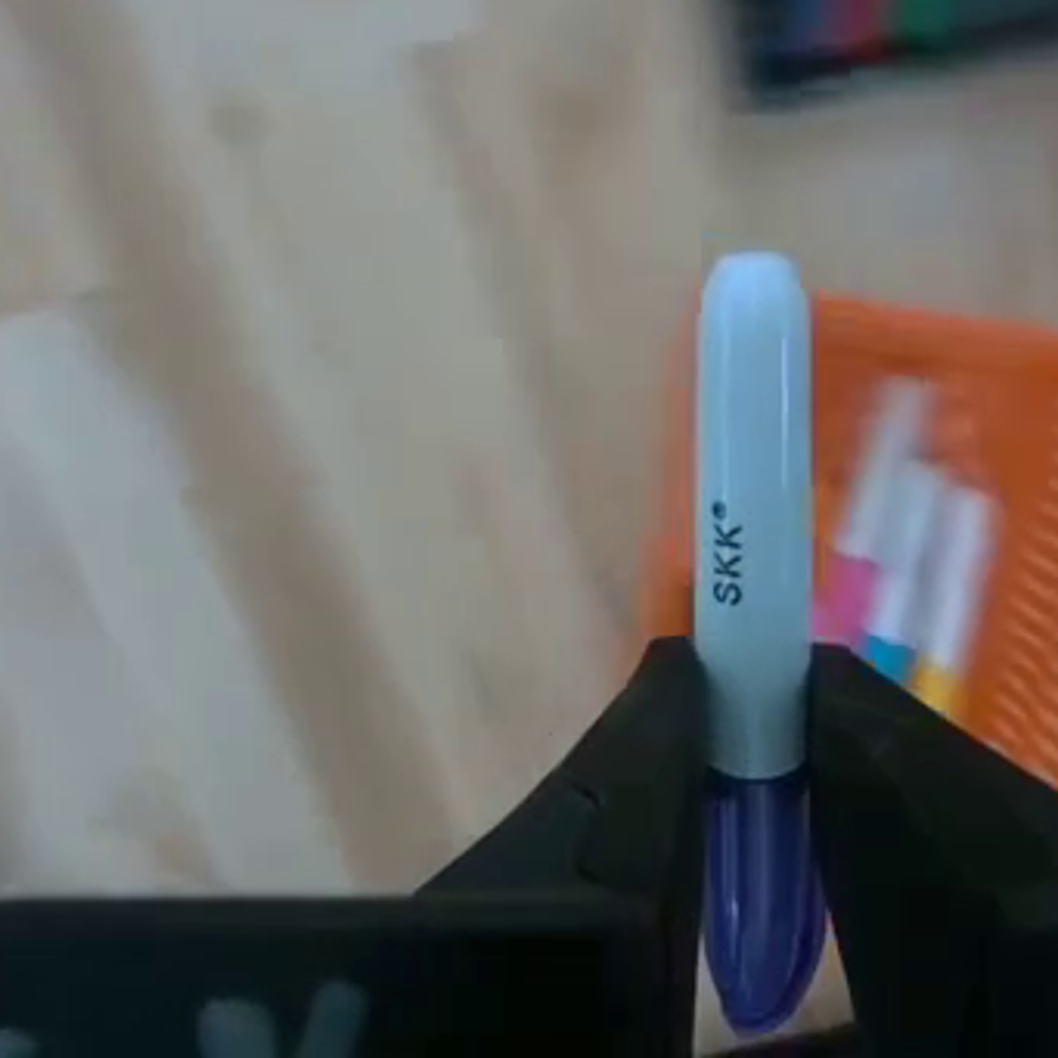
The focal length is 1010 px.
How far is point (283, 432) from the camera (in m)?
0.296
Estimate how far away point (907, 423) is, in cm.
27.4
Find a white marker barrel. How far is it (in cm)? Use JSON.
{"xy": [752, 420], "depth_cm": 9.1}
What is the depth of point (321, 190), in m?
0.279
